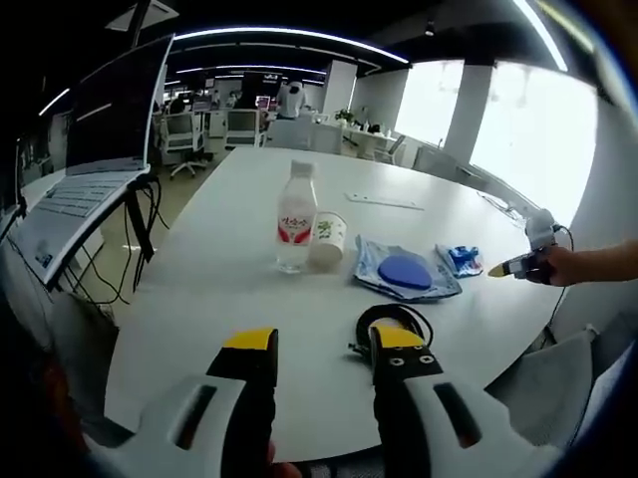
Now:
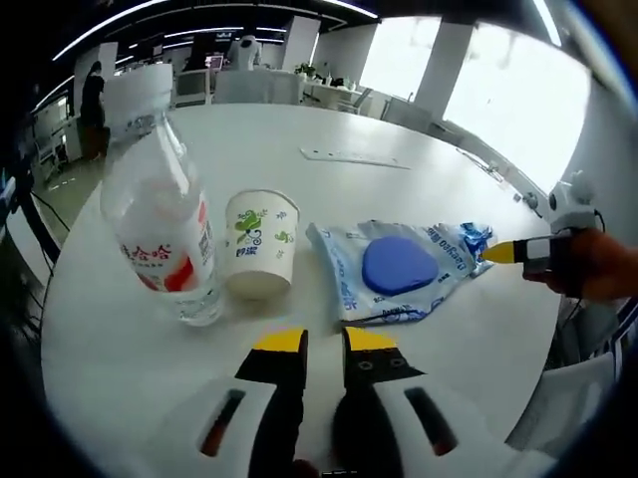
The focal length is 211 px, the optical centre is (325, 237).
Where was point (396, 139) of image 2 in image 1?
[420, 186]
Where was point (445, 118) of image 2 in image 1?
[471, 162]
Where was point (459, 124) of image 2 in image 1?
[484, 169]
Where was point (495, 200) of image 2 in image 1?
[501, 234]
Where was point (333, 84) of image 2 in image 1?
[370, 130]
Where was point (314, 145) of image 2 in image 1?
[355, 190]
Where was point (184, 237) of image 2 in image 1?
[312, 219]
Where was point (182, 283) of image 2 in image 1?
[302, 239]
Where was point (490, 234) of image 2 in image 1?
[477, 252]
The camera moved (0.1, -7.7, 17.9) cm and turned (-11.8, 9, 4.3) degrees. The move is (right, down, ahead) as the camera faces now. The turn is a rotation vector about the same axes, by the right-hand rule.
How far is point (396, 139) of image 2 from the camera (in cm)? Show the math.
In image 1: (420, 186)
Lens distortion: too large to triangulate
Depth: about 72.9 cm
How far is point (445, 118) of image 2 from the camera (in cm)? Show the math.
In image 1: (471, 162)
Lens distortion: too large to triangulate
Depth: about 223.3 cm
